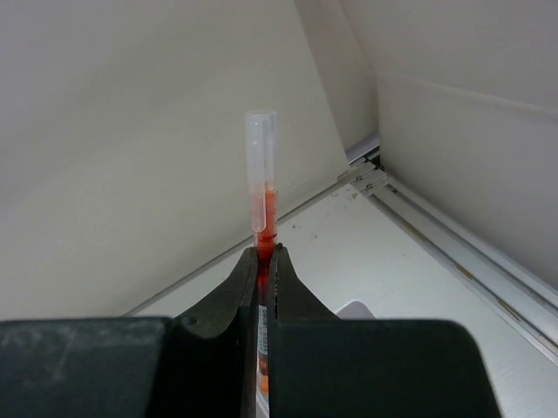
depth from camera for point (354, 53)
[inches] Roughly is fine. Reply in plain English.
It's about 19 in away.
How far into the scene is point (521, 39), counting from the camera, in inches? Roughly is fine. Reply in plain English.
I'd say 10 in.
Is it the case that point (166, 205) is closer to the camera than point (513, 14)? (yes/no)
no
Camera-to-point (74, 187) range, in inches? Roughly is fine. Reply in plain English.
It's roughly 17 in from the lens.
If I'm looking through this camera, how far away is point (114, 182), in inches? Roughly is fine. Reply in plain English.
About 17 in.
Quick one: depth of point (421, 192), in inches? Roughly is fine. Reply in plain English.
20 in.
